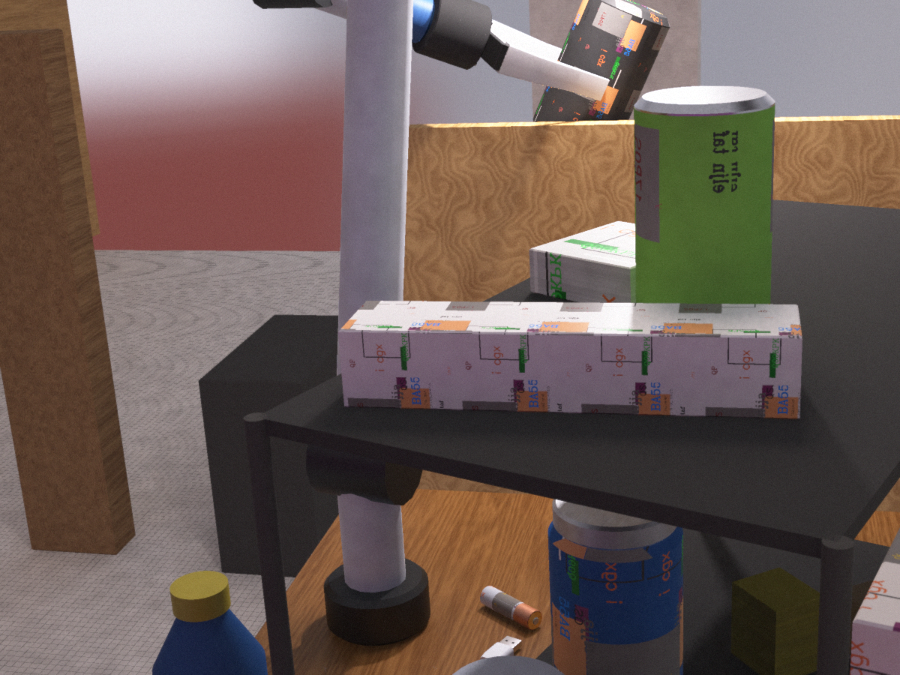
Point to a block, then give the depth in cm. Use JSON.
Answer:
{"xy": [775, 623], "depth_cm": 79.4}

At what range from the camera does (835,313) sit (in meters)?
0.681

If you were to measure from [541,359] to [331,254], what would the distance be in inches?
196.27

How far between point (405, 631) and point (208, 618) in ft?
0.829

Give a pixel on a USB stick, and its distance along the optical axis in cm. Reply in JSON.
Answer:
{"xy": [503, 648], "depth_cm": 86.6}

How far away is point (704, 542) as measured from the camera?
992 mm

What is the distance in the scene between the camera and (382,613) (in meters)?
0.880

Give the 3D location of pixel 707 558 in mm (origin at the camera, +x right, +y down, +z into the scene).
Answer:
(192, 165, 968)

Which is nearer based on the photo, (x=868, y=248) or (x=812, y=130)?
(x=868, y=248)

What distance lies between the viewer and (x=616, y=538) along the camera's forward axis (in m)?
0.733

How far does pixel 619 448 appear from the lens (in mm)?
530

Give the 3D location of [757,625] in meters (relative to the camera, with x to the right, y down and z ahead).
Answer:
(0.192, 0.180, 0.812)

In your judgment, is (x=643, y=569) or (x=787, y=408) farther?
(x=643, y=569)

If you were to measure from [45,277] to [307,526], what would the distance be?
77.4cm

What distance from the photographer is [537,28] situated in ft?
10.761

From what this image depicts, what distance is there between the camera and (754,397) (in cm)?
54.9

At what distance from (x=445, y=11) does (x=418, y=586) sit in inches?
19.46

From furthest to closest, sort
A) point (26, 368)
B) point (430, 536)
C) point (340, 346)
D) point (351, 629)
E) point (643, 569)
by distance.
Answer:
point (26, 368) > point (430, 536) > point (351, 629) > point (643, 569) > point (340, 346)

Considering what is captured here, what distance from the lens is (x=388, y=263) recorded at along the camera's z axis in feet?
2.784
